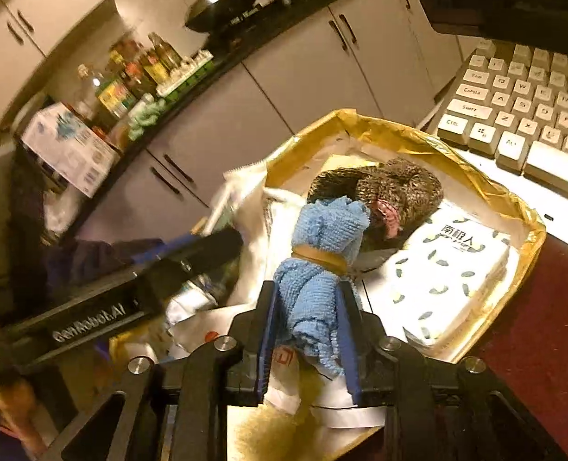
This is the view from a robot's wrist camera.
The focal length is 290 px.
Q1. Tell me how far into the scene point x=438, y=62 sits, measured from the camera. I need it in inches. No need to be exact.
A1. Depth: 42 inches.

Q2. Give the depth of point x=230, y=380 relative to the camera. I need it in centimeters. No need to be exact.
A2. 7 centimeters or so.

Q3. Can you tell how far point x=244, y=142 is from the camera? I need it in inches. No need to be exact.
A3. Close to 34 inches.

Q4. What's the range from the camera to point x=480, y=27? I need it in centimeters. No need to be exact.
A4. Its depth is about 16 centimeters.

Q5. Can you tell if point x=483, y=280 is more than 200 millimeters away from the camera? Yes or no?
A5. no

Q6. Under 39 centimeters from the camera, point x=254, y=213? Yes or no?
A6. yes

